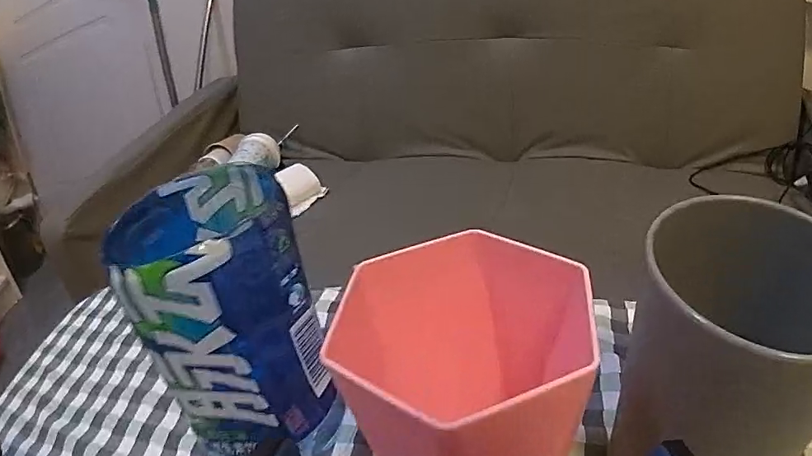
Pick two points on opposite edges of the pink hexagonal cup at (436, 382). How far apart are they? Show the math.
Actual size ≈ 6.3 cm
Edge pixels: (323, 344), (577, 430)
Size in the image = sqrt((577 - 323)^2 + (430 - 344)^2) = 268 px
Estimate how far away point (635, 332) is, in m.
0.137
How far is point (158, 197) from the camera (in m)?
0.160
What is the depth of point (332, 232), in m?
0.742
